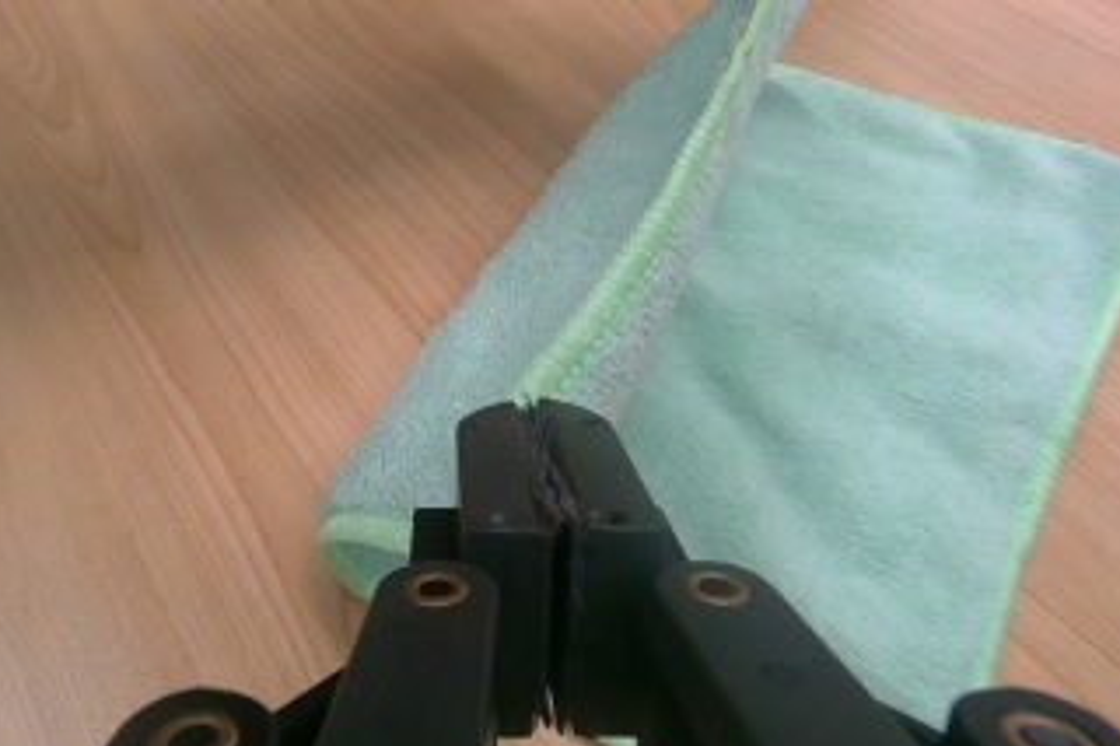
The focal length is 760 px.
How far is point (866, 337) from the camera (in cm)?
22.0
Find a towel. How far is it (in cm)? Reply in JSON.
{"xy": [810, 274], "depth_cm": 23.3}
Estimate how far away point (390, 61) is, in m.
0.300
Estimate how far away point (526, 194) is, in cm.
25.8
